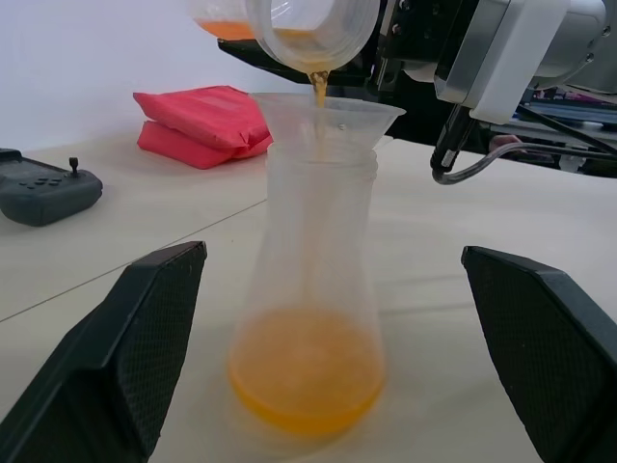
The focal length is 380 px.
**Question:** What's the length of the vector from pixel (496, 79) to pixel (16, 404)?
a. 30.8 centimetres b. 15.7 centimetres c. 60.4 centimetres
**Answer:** b

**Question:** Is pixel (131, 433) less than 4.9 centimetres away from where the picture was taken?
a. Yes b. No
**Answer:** b

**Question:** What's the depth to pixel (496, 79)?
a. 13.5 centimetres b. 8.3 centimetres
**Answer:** a

